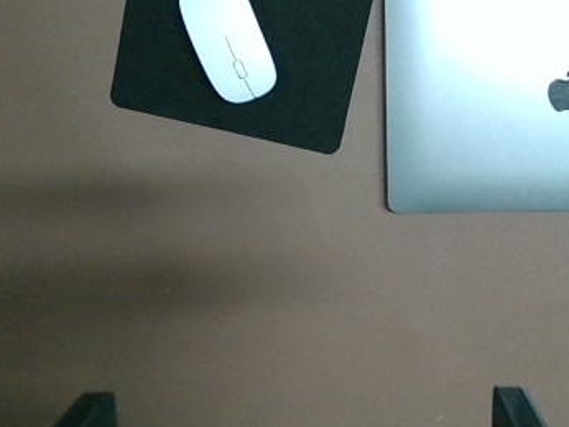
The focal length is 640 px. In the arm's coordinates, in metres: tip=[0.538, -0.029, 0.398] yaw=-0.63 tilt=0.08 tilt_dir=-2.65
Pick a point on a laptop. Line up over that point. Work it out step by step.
Laptop: at (564, 86)
Going straight down, the gripper lands at: (353, 159)
Gap right in the image ≈ 0.181 m
Gap up in the image ≈ 0.061 m
Image right, in the arm's axes = (cos(yaw), sin(yaw)) = (cos(-0.63), sin(-0.63)) = (0.808, -0.589)
Image up, in the arm's axes = (-sin(yaw), cos(yaw)) = (0.589, 0.808)
Move = gap right × image right + gap up × image up = 0.181 × (0.808, -0.589) + 0.061 × (0.589, 0.808) = (0.182, -0.057) m
New position = tip + move = (0.538, -0.029) + (0.182, -0.057) = (0.720, -0.086) m
Distance to move = √(0.182² + (-0.057)²) = 0.191 m
Lined up before moving (within 0.02 m)? 0.191 ≥ 0.02, so no
